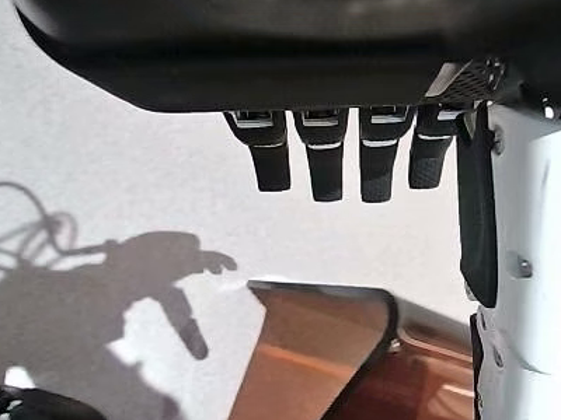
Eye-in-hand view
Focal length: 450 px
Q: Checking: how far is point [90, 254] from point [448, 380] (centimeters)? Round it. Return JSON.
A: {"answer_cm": 43}
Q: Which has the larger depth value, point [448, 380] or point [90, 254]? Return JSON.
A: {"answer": "point [90, 254]"}
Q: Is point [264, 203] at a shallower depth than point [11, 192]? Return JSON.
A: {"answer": false}
